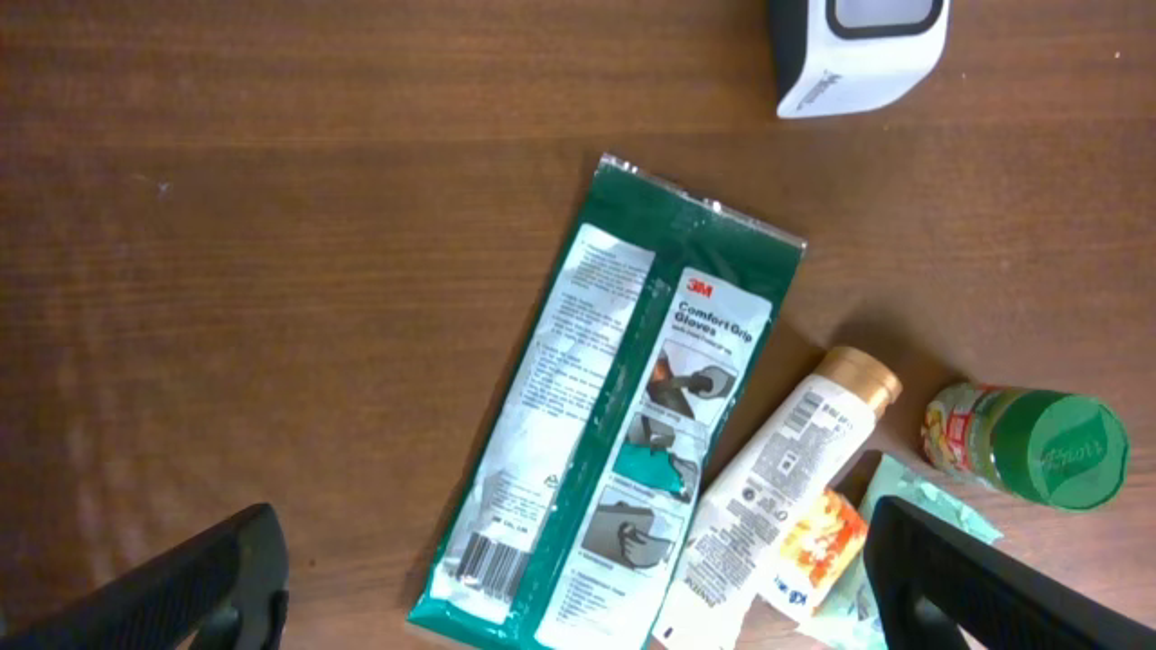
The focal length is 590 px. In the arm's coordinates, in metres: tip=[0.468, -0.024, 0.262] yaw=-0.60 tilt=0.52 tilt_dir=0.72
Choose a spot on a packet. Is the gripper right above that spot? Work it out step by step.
Packet: pixel (672, 277)
Where the gripper would land: (515, 402)
Error right in the image ~ 0.096 m
Error up in the image ~ 0.078 m
Image right, in the arm's axes = (cos(yaw), sin(yaw)) = (cos(-0.60), sin(-0.60)) = (0.825, -0.565)
Image up, in the arm's axes = (-sin(yaw), cos(yaw)) = (0.565, 0.825)
Move = error right * image right + error up * image up = 0.096 * (0.825, -0.565) + 0.078 * (0.565, 0.825) = (0.123, 0.010) m
Goal = tip + move = (0.468, -0.024) + (0.123, 0.010) = (0.591, -0.014) m
Length of the move = sqrt(0.123**2 + 0.010**2) = 0.123 m
Lined up (within 0.02 m)? 0.123 >= 0.02, so no
